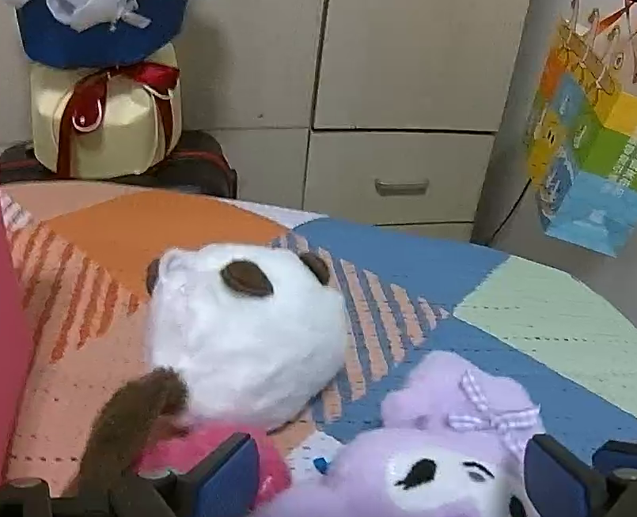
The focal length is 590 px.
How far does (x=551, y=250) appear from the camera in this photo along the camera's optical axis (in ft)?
2.892

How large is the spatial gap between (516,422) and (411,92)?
832 mm

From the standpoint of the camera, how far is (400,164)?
3.319 feet

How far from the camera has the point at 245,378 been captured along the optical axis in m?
0.190

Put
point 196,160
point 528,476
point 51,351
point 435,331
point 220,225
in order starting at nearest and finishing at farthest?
1. point 528,476
2. point 51,351
3. point 435,331
4. point 220,225
5. point 196,160

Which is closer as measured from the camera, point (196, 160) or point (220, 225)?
point (220, 225)

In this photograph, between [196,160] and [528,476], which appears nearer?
[528,476]

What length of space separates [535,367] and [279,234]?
17.7 cm

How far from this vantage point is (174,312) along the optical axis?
0.196m

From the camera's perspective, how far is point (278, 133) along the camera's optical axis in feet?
3.037

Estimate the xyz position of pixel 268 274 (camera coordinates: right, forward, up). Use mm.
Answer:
(-17, 205, -5)

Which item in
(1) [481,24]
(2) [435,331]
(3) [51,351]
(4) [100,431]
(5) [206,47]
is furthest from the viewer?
(1) [481,24]

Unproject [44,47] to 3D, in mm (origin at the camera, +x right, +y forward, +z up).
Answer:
(-288, 542, 222)

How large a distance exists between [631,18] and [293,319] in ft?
2.087

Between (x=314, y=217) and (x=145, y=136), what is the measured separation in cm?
34.9

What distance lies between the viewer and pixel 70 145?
2.057 ft

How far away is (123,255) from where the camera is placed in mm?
329

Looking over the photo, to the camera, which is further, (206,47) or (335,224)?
(206,47)

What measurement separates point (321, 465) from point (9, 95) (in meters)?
0.794

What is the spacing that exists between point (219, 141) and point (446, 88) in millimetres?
381

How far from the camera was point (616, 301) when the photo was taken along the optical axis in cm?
70.4

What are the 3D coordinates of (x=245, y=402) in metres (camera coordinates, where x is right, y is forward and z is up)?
(-0.025, 0.190, -0.047)

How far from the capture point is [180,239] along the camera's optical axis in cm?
35.7
